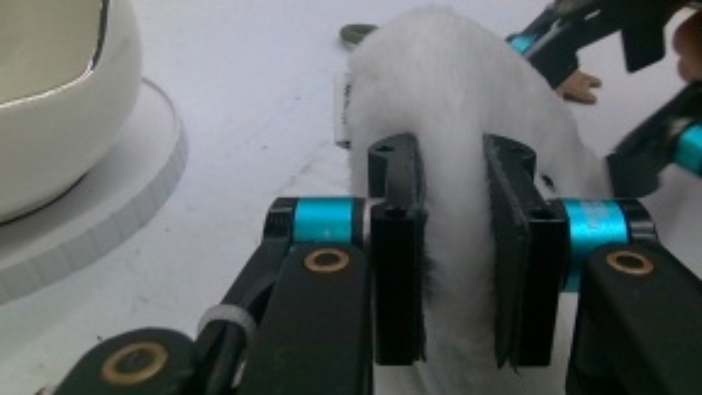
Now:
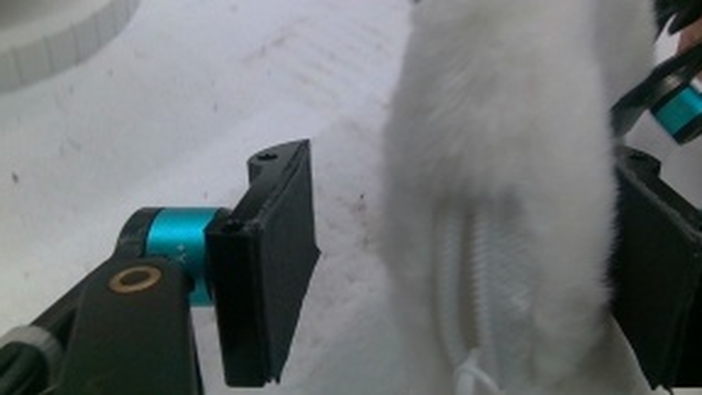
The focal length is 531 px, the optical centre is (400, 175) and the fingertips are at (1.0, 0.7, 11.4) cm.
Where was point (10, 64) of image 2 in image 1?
[88, 241]
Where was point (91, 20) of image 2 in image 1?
[147, 189]
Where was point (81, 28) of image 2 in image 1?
[140, 197]
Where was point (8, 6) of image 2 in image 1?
[81, 195]
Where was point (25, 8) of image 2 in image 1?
[95, 193]
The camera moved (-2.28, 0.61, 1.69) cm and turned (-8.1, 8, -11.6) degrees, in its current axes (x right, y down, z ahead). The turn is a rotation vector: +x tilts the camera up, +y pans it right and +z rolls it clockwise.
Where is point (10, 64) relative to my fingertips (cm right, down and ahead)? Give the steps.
In image 1: (88, 241)
Lens distortion: small
Corrected for the turn = (88, 241) rotated by (8.1, -8, 11.6) degrees = (-21, 90)
Shift in x = -21 - 10 = -31 px
Pixels from centre = -21 - 400 = -421 px
Depth = (focal length * move right - pixels from centre * move ahead) / shift = (531 * (-2.28) - (-421) * 1.69) / (-31) = (-1210.68 - (-711.49)) / (-31) = -499.19 / (-31) = 16.1 cm
Right of the camera = (x - centre x) * depth / focal length = (10 - 400) * 16.1 / 531 = -11.8 cm
Down from the camera = (y - centre y) * depth / focal length = (64 - 175) * 16.1 / 531 = -3.4 cm
Offset = (right, down, depth) - fingertips = (-11.8, -3.4, 16.1) - (1.0, 0.7, 11.4) = (-12.8, -4.1, 4.7) cm
Between the fingers? no
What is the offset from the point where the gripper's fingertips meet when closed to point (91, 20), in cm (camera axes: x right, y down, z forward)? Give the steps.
In image 1: (147, 189)
Lens distortion: small
Corrected for the turn = (147, 189) rotated by (8.1, -8, 11.6) degrees = (56, 48)
Shift in x = 56 - 91 = -35 px
Pixels from centre = 56 - 400 = -344 px
Depth = (focal length * move right - pixels from centre * move ahead) / shift = (531 * (-2.28) - (-344) * 1.69) / (-35) = (-1210.68 - (-581.36)) / (-35) = -629.32 / (-35) = 18.0 cm
Right of the camera = (x - centre x) * depth / focal length = (91 - 400) * 18.0 / 531 = -10.5 cm
Down from the camera = (y - centre y) * depth / focal length = (20 - 175) * 18.0 / 531 = -5.3 cm
Offset = (right, down, depth) - fingertips = (-10.5, -5.3, 18.0) - (1.0, 0.7, 11.4) = (-11.5, -6.0, 6.6) cm
Between the fingers? no
